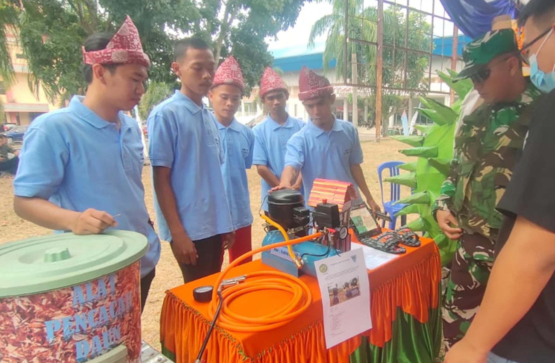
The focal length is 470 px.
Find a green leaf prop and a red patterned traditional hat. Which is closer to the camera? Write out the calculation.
Green leaf prop: pixel (432, 164), depth: about 233.4 cm
Red patterned traditional hat: pixel (120, 48), depth: about 163.2 cm
Compare the depths: 163.2 < 233.4
Answer: red patterned traditional hat
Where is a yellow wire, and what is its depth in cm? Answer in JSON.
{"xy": [287, 238], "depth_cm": 158.5}
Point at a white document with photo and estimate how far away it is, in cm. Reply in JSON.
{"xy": [343, 296], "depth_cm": 153.2}
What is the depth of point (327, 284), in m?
1.482
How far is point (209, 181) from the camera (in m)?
2.090
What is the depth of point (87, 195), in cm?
158.2
